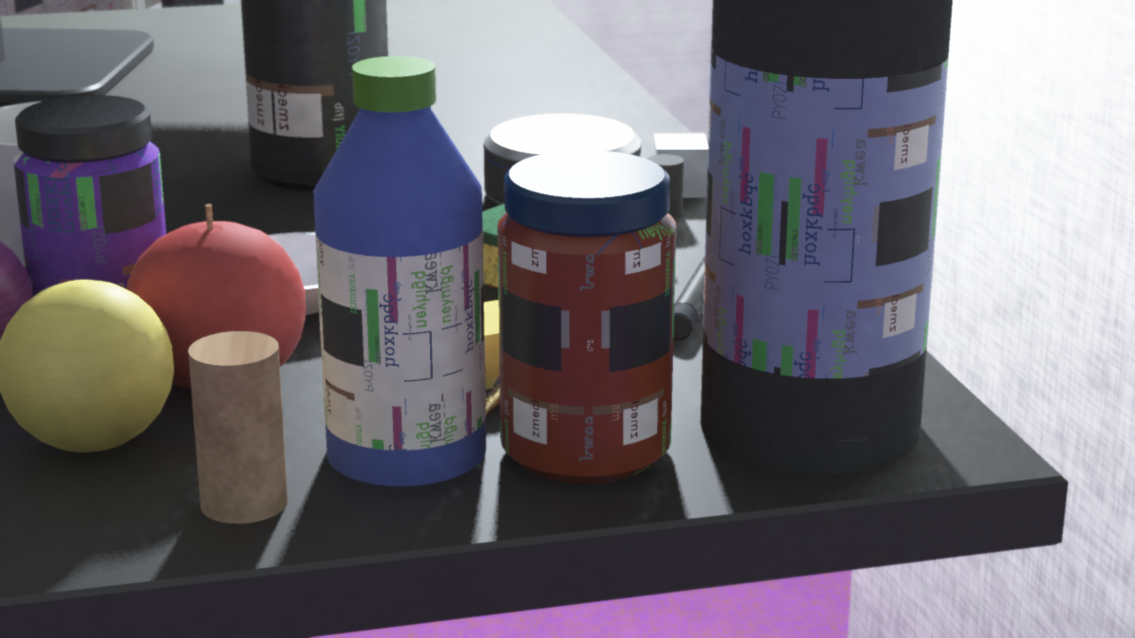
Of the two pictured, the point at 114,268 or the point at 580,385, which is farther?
the point at 114,268

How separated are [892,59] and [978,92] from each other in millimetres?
831

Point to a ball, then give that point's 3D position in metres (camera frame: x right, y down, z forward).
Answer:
(85, 366), at (-0.179, 0.018, 0.714)

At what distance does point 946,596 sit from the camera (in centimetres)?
162.4

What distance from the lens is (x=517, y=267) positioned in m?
0.701

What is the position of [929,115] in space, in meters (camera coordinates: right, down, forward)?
(0.131, -0.074, 0.698)

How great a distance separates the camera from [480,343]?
2.387ft

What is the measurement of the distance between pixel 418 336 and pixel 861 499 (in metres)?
0.175

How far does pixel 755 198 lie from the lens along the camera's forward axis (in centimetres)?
70.5

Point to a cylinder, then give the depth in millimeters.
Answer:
(238, 426), 683 millimeters

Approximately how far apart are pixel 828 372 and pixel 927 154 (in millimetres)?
88

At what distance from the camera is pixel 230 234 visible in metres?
0.786

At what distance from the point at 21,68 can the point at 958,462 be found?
76.3 centimetres

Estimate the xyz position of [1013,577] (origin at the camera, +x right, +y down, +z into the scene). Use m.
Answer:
(0.346, 0.201, 1.495)

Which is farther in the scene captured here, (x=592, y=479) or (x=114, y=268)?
(x=114, y=268)

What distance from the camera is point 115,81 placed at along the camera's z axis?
126.2 centimetres

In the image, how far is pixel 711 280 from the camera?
2.423ft

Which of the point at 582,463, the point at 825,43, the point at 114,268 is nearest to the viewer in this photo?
the point at 825,43

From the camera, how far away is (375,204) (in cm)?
68.6
